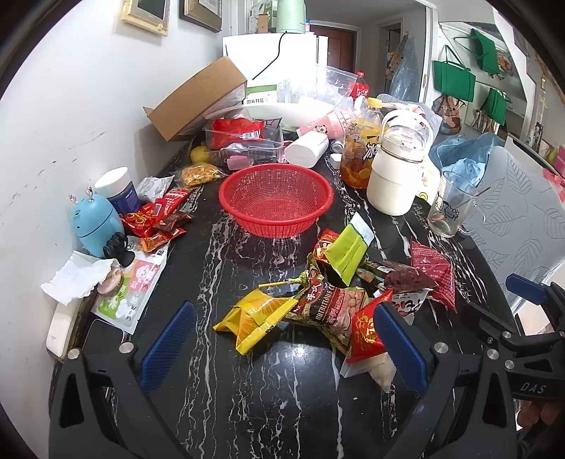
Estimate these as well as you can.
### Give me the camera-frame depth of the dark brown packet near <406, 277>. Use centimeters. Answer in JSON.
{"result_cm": 19.8}

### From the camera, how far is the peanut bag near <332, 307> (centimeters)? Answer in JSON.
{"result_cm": 19.7}

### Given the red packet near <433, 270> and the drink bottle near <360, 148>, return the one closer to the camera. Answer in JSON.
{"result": "red packet"}

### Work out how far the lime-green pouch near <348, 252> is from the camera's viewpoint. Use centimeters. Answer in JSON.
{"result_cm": 27.6}

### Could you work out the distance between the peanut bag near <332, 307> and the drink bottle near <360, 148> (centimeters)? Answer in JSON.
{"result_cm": 32.1}

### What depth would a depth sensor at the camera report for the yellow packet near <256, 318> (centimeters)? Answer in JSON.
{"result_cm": 19.5}

